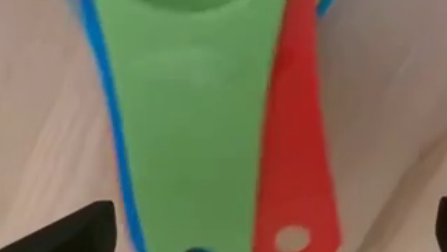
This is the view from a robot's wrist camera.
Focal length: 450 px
> Using depth, how far is the green cup at pixel (195, 57) from the red handle at pixel (294, 170)?
[A] 182 mm
[B] 39 mm
[C] 84 mm
B
> Using depth, how far is pixel (391, 167) from pixel (29, 82)?
[A] 153 mm
[B] 282 mm
[C] 83 mm
A
> Using depth, how far is pixel (377, 165) from pixel (74, 174)?
[A] 66 mm
[B] 469 mm
[C] 244 mm
[D] 127 mm
D
> Using depth, how far is pixel (358, 177) from pixel (376, 77)?
[A] 84 mm
[B] 40 mm
B
> What depth does the camera see the green cup at pixel (195, 57) at?
[A] 242 mm
[B] 528 mm
[C] 111 mm
C
> Which object lies further away from the lens, the red handle at pixel (294, 170) or pixel (74, 174)?
[A] pixel (74, 174)
[B] the red handle at pixel (294, 170)
A
> How far is pixel (391, 167) from me, looking through this camera?
[A] 174 mm
[B] 104 mm
A
